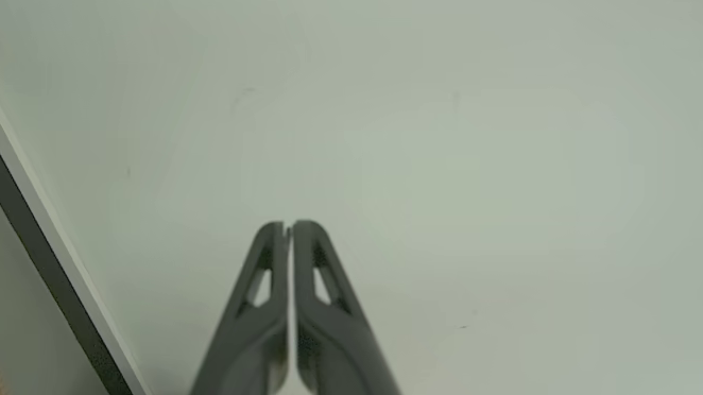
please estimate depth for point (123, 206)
66.1 cm.
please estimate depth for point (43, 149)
61.4 cm.
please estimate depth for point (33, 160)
62.2 cm.
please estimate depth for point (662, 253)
72.2 cm.
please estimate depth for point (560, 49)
58.4 cm.
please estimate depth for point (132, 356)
80.6 cm.
